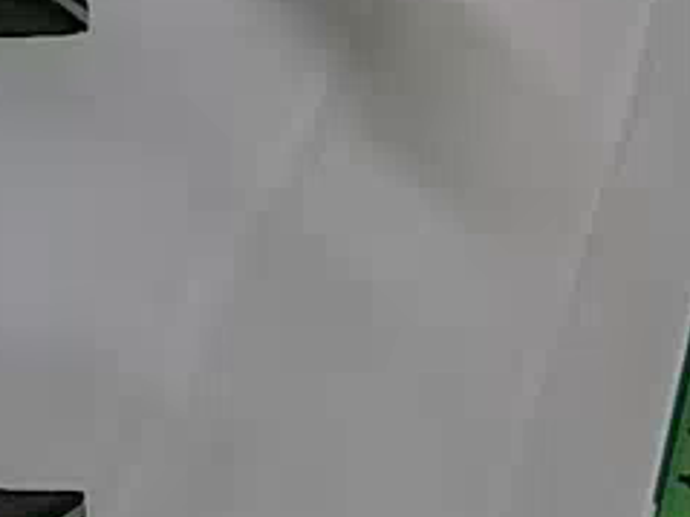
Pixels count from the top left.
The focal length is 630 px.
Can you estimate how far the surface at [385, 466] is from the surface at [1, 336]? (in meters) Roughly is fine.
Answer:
0.25 meters
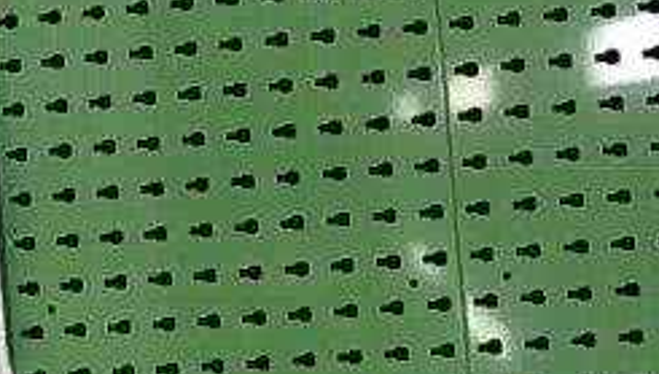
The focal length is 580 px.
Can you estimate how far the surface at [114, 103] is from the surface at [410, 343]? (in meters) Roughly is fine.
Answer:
0.41 meters
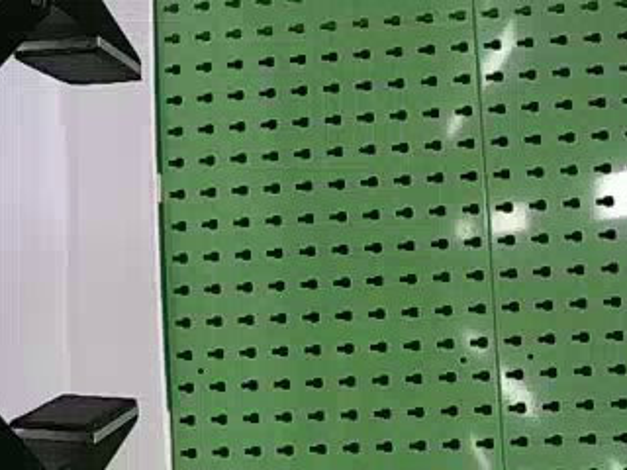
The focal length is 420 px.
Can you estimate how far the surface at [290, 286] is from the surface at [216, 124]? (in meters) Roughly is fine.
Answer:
0.28 meters
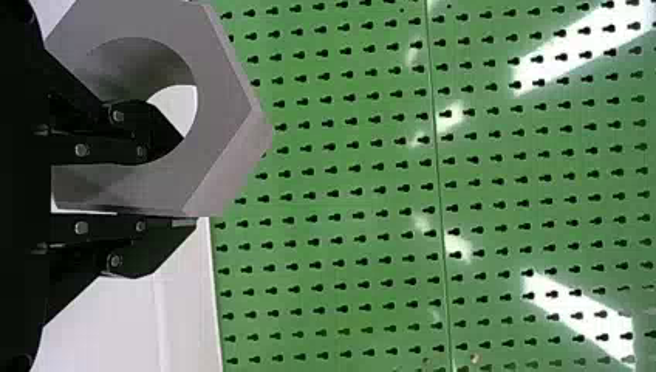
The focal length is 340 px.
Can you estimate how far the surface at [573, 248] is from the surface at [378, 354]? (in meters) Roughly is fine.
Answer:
0.46 meters
